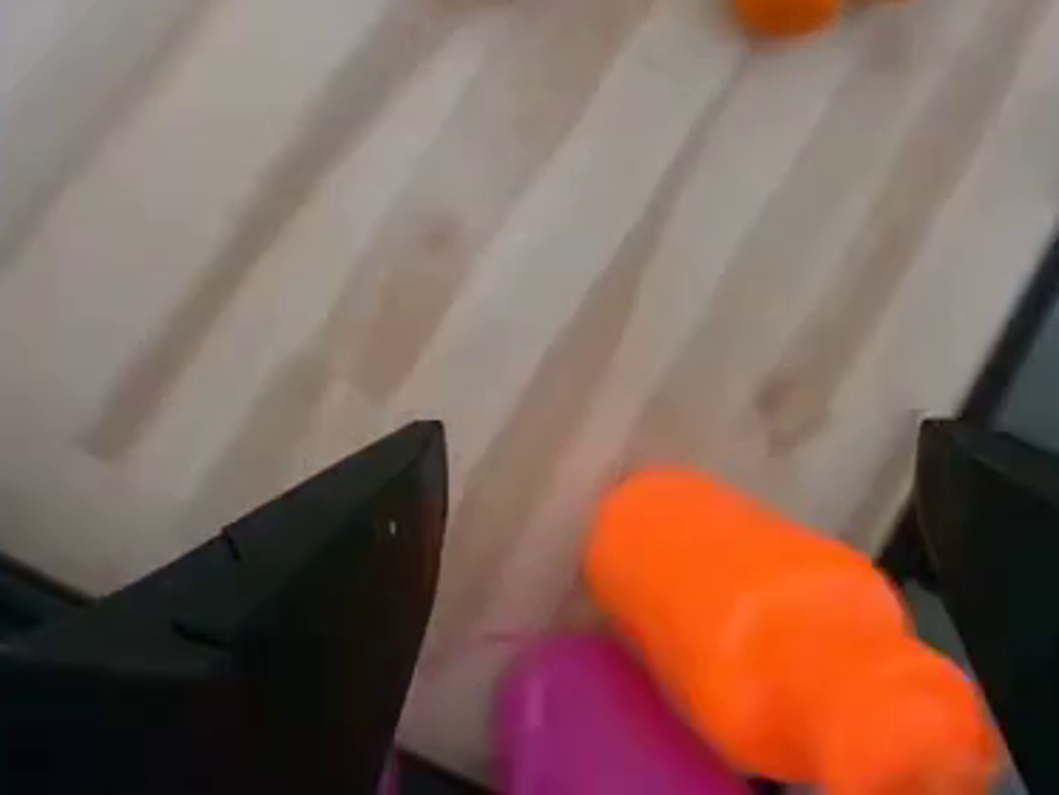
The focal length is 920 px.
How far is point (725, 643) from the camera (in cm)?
26.5
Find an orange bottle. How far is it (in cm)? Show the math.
Position in the image: (759, 614)
Edges: (693, 726), (878, 575)
Size in the image = √((878 − 693)² + (726 − 575)²) = 239 px
Actual size ≈ 7.0 cm
Depth = focal length × actual size ÷ size in the image = 920 × 7.0 ÷ 239 = 26.9 cm
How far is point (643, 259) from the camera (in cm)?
39.3
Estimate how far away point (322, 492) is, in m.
0.08
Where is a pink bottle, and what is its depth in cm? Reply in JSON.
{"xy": [594, 739], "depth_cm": 30.4}
